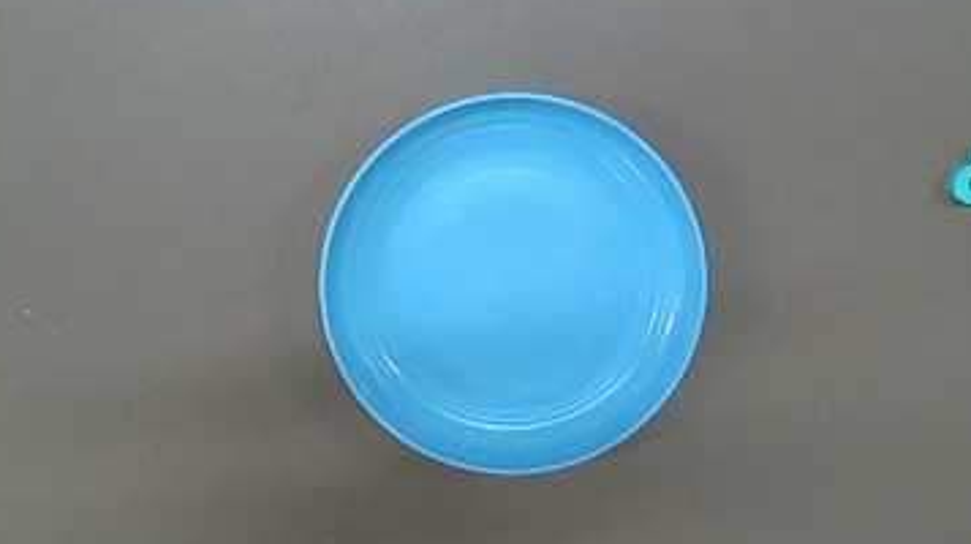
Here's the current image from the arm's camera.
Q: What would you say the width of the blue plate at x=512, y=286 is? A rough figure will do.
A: 20 centimeters.
